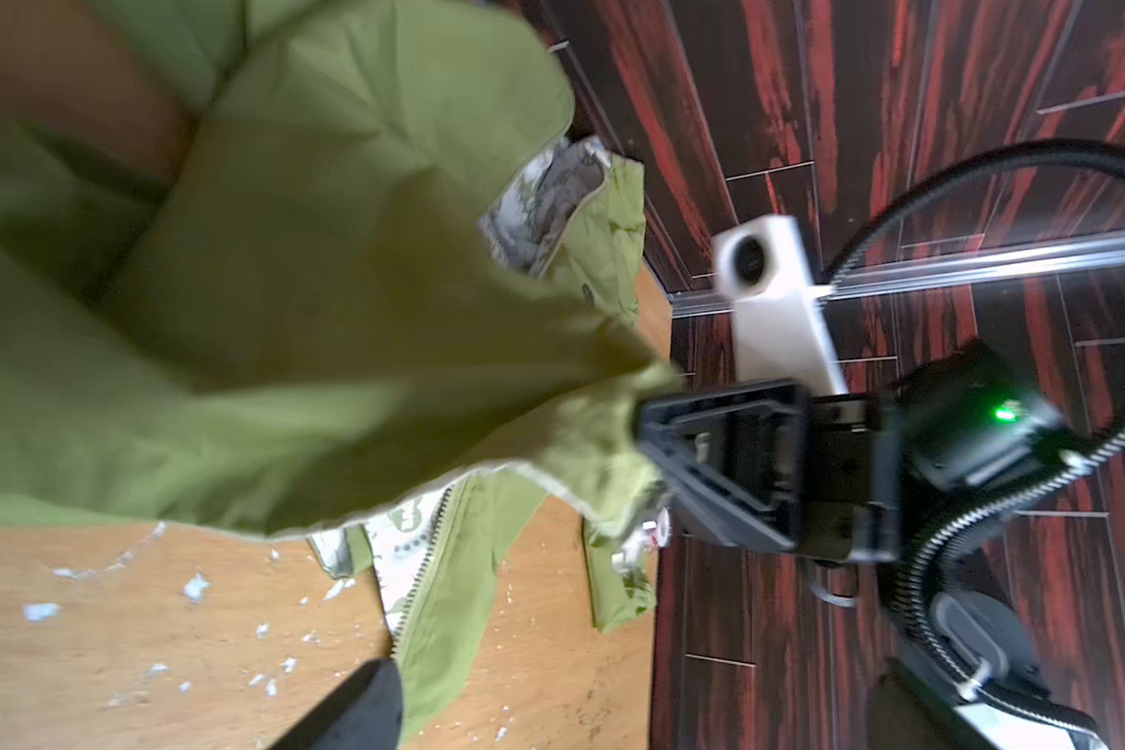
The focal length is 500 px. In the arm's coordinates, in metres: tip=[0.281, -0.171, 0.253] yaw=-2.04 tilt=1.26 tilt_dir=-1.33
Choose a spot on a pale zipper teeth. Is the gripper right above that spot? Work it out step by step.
Pale zipper teeth: pixel (438, 513)
Where the gripper would land: (14, 614)
Gap right in the image ≈ 0.181 m
Gap up in the image ≈ 0.034 m
Image right, in the arm's axes = (cos(yaw), sin(yaw)) = (cos(-2.04), sin(-2.04)) = (-0.452, -0.892)
Image up, in the arm's axes = (-sin(yaw), cos(yaw)) = (0.892, -0.452)
Move = gap right * image right + gap up * image up = 0.181 * (-0.452, -0.892) + 0.034 * (0.892, -0.452) = (-0.051, -0.177) m
Target = tip + move = (0.281, -0.171) + (-0.051, -0.177) = (0.230, -0.348) m
Distance to move = sqrt((-0.051)^2 + (-0.177)^2) = 0.184 m
Lined up (within 0.02 m)? 0.184 >= 0.02, so no
